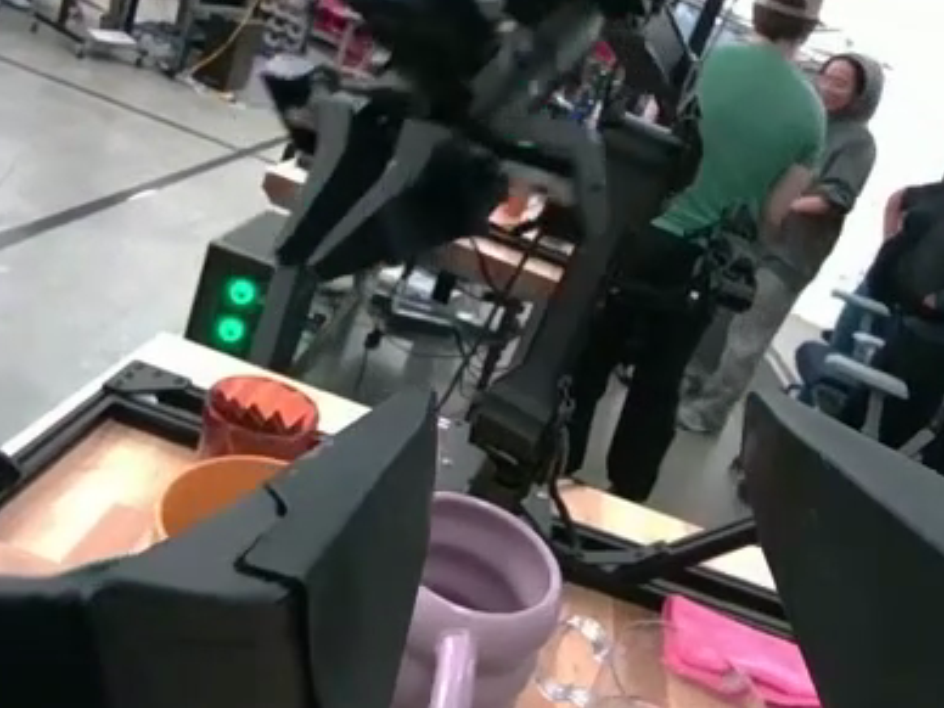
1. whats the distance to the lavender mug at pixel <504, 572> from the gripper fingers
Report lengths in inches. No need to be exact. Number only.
10
